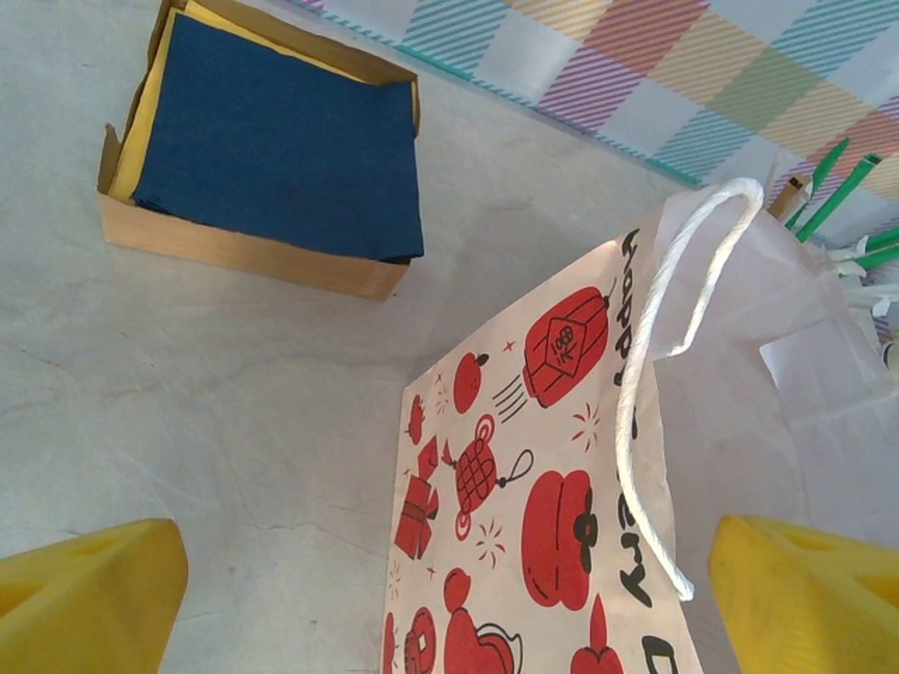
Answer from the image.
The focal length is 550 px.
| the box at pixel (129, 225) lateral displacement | 0.204 meters left |
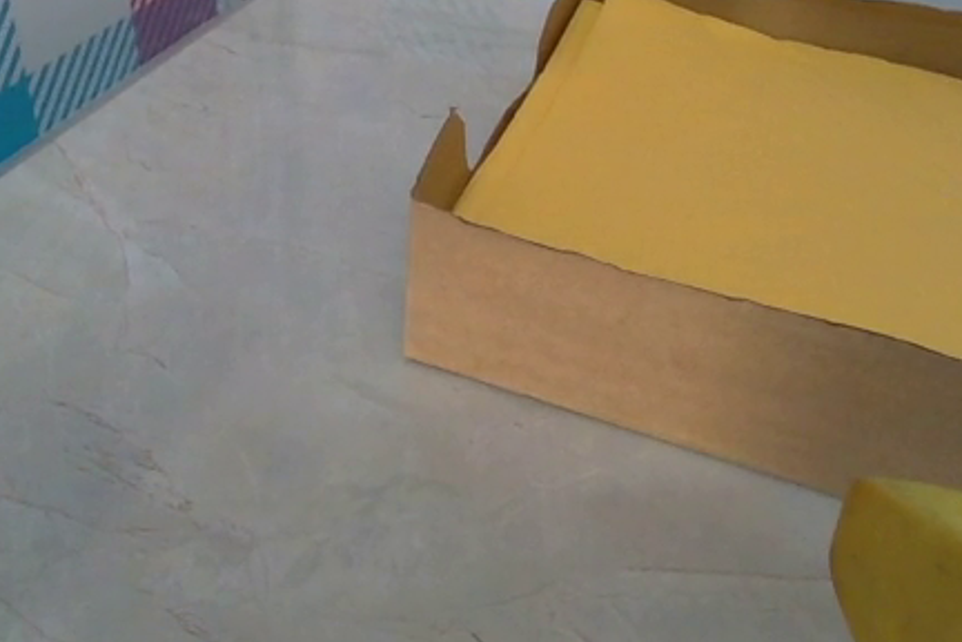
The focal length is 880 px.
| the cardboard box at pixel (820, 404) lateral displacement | 0.102 meters right |
